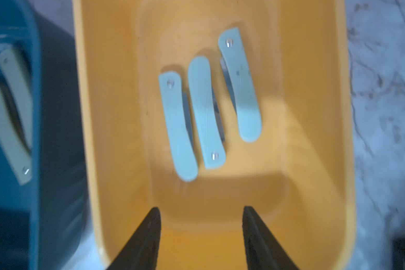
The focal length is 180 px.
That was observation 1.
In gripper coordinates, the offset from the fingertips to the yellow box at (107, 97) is 70 mm left, 42 mm up and 58 mm forward.
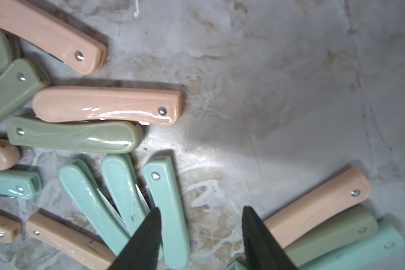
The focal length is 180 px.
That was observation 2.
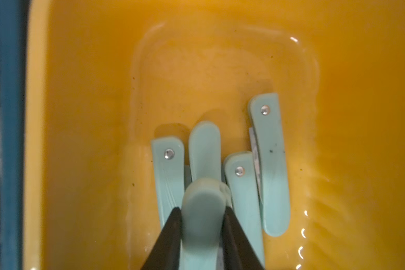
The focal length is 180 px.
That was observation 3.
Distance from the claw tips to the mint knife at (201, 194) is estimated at 22 mm.
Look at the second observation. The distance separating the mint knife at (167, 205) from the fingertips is 46 mm.
